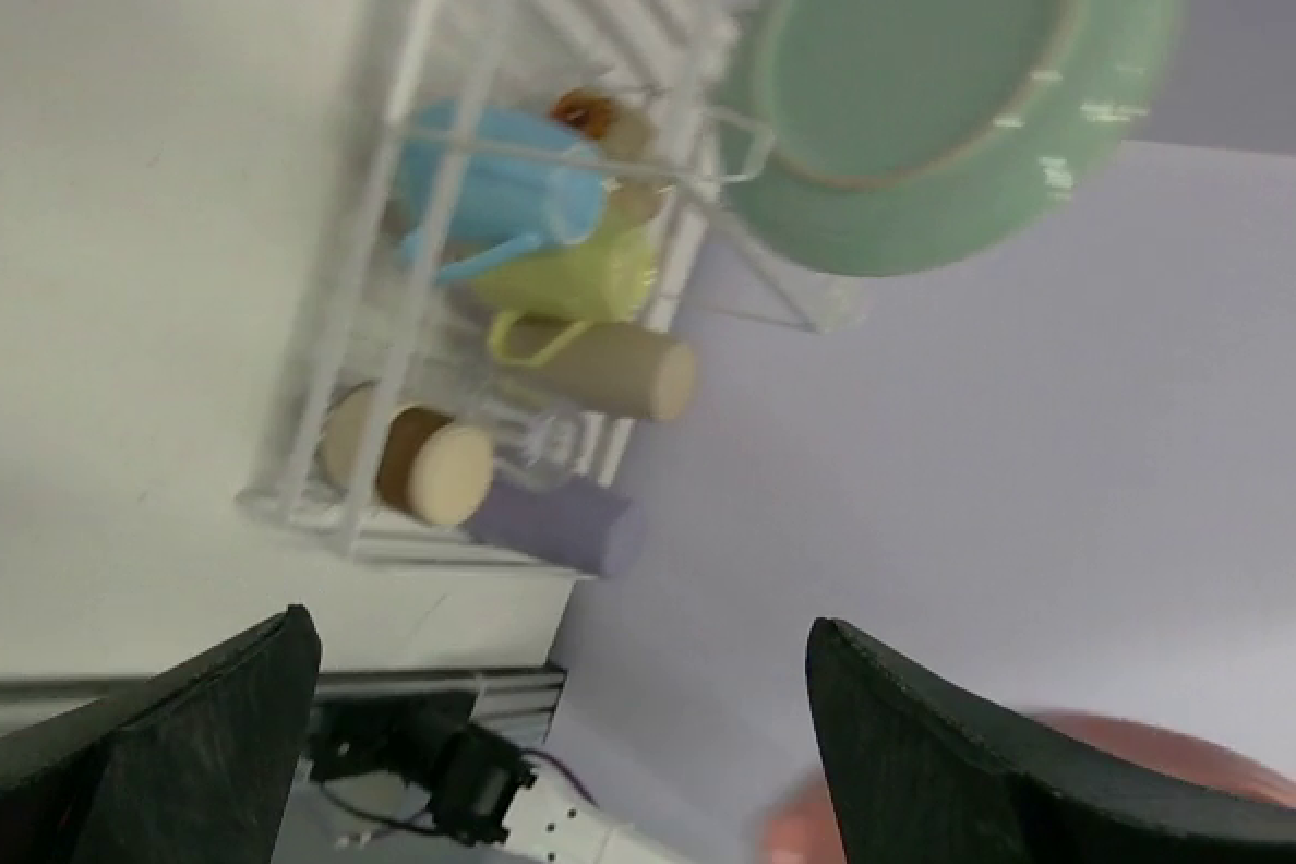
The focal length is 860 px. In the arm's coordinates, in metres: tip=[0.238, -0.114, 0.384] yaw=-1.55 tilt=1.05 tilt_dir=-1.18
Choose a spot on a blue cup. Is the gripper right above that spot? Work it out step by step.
Blue cup: pixel (522, 208)
Spot straight below the gripper: left of the picture
Gap right in the picture ≈ 0.303 m
Gap up in the picture ≈ -0.008 m
Picture right, in the arm's axes = (cos(yaw), sin(yaw)) = (cos(-1.55), sin(-1.55)) = (0.021, -1.000)
Picture up, in the arm's axes = (-sin(yaw), cos(yaw)) = (1.000, 0.021)
Move = gap right × picture right + gap up × picture up = 0.303 × (0.021, -1.000) + (-0.008) × (1.000, 0.021) = (-0.002, -0.303) m
New position = tip + move = (0.238, -0.114) + (-0.002, -0.303) = (0.236, -0.417) m
Distance to move = √((-0.002)² + (-0.303)²) = 0.303 m
Lined up (within 0.02 m)? 0.303 ≥ 0.02, so no
